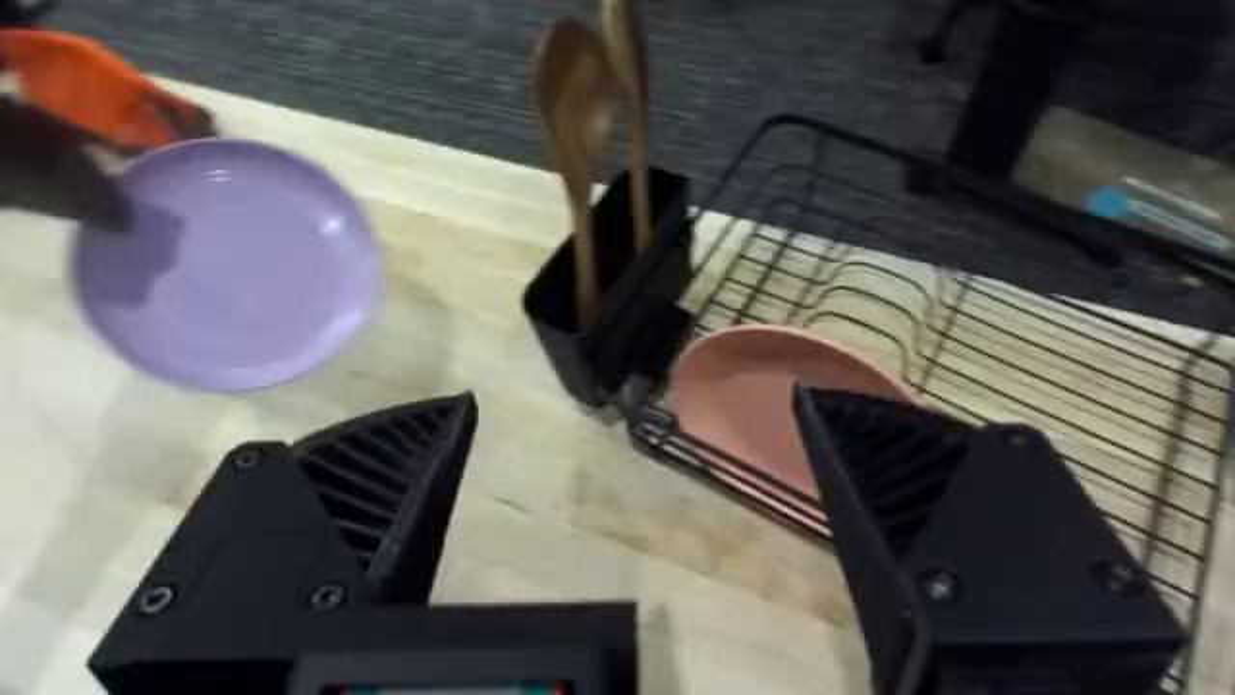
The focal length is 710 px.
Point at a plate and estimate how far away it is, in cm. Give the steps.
Pixel: (232, 261)
Edges: (121, 178), (333, 355)
Apparent size = √((333 - 121)² + (355 - 178)²) = 276 px
Actual size ≈ 16.5 cm
Depth = focal length × actual size / apparent size = 710 × 16.5 / 276 = 42.4 cm
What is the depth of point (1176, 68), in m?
2.021
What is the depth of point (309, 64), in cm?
228.9
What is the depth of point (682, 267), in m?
0.534
